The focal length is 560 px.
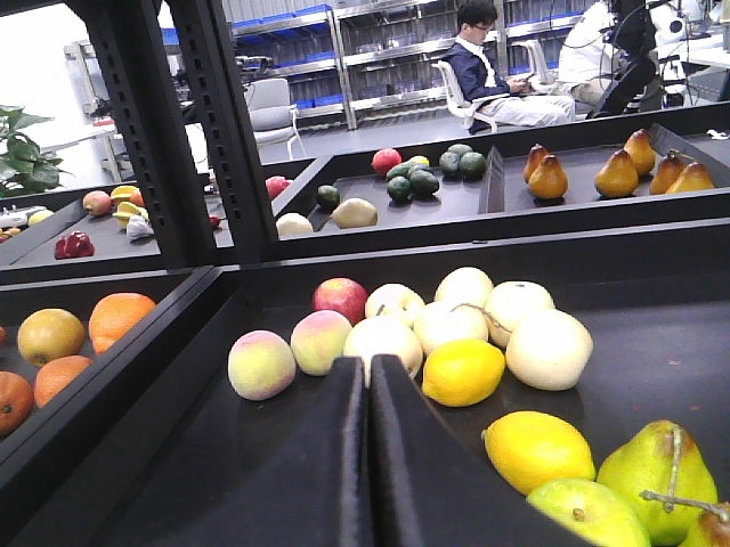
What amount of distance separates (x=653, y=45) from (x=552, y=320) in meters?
2.022

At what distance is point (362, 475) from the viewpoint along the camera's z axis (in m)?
0.106

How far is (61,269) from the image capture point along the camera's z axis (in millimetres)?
1062

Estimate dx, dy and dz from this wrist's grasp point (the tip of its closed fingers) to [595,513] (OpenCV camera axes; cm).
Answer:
(14.1, 12.7, 22.8)

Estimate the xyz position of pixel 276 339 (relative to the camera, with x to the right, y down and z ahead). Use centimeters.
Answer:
(-10.3, 9.6, 65.5)

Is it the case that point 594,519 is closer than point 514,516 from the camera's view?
No

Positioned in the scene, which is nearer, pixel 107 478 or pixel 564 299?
pixel 107 478

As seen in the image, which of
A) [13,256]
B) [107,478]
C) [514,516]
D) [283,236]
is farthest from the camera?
[13,256]

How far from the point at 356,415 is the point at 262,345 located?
1.840 ft

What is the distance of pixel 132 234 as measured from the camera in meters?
1.368

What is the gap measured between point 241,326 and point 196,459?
288mm

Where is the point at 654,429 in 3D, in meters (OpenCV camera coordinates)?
(0.197, 0.117, 0.387)

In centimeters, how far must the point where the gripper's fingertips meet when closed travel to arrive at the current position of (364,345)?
47.5

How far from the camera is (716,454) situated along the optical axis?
462 mm

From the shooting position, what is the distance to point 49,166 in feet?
8.992

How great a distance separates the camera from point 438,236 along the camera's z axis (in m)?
0.905

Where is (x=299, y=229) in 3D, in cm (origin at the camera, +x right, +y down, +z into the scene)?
(-12.1, -5.1, 104.3)

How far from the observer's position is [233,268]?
881mm

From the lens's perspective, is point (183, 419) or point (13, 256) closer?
point (183, 419)

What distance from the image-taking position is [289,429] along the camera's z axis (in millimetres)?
589

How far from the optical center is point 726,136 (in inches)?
53.40

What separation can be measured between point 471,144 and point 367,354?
1066 millimetres

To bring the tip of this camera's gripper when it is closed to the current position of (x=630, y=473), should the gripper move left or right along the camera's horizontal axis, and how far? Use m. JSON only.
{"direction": "right", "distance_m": 0.178}

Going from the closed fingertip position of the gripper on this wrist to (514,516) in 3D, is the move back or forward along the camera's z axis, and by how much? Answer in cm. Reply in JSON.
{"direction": "back", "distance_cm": 5.6}

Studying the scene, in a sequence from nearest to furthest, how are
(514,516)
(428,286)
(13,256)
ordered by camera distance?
(514,516), (428,286), (13,256)

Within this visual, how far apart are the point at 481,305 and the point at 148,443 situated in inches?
15.65

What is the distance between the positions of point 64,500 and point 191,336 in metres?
0.286
